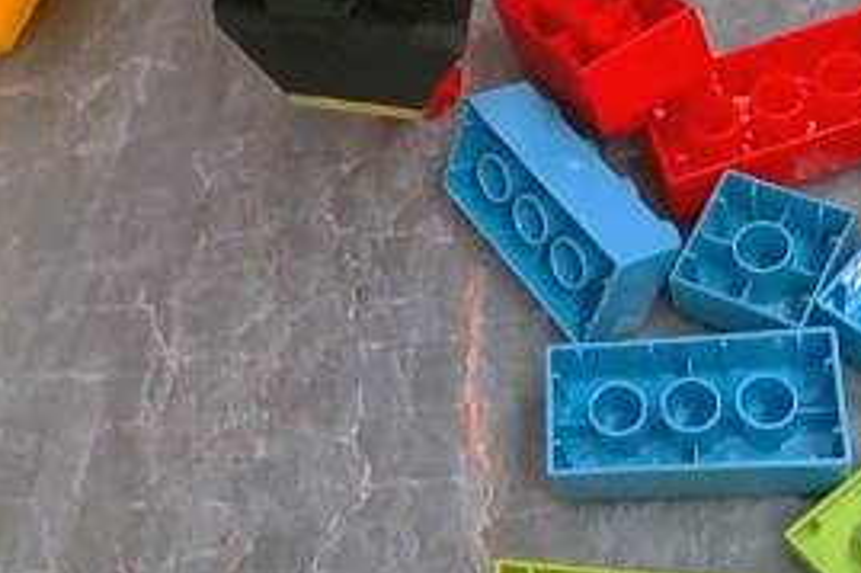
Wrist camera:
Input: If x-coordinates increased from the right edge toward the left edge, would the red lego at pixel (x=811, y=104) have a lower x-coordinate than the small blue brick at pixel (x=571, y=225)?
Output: yes
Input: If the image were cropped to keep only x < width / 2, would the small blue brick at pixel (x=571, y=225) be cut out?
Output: yes
